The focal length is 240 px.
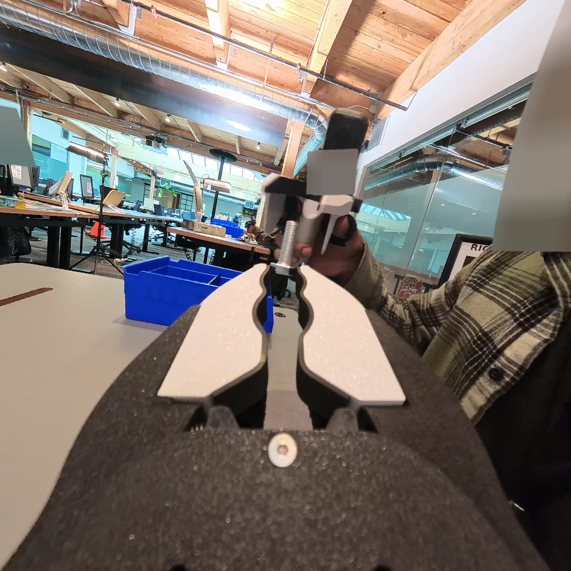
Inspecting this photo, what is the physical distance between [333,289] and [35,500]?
258 millimetres

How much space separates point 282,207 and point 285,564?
258 mm

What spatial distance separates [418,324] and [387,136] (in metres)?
3.91

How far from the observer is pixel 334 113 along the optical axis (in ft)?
0.87

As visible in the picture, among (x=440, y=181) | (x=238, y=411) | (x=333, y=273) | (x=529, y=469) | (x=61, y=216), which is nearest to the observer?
(x=238, y=411)

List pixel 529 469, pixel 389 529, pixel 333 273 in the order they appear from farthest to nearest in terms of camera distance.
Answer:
1. pixel 333 273
2. pixel 529 469
3. pixel 389 529

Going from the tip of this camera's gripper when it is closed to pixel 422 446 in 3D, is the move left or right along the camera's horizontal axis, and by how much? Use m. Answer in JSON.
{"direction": "right", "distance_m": 0.032}

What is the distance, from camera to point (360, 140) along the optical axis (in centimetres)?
27.2

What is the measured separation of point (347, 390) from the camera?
0.07m

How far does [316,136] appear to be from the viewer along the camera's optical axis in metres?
3.75

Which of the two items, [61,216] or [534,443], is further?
[61,216]

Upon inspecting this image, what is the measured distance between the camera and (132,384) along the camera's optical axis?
2.56 inches

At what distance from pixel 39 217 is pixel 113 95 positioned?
2841mm

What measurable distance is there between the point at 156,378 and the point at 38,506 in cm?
21.3

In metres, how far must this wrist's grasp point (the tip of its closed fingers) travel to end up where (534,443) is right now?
0.25

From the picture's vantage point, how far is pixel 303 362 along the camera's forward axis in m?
0.07

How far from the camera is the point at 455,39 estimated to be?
232.2cm

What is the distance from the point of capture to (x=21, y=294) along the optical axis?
1.497 feet

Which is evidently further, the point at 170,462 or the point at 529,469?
the point at 529,469

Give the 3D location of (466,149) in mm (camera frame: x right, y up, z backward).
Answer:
(2481, 1872, -3289)

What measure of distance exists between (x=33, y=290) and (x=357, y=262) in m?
0.63

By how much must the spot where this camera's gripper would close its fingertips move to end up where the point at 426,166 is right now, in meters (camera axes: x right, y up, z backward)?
(2.078, 1.731, -3.375)

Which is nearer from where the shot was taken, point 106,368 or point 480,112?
point 106,368

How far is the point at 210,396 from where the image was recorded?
2.48 inches

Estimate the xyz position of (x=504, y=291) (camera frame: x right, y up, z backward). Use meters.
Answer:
(0.246, -0.007, -0.269)

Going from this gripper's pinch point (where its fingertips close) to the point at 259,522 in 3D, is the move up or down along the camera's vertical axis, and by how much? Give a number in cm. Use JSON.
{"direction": "down", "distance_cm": 5.0}

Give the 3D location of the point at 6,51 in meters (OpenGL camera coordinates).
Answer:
(-3.810, 3.193, -3.270)
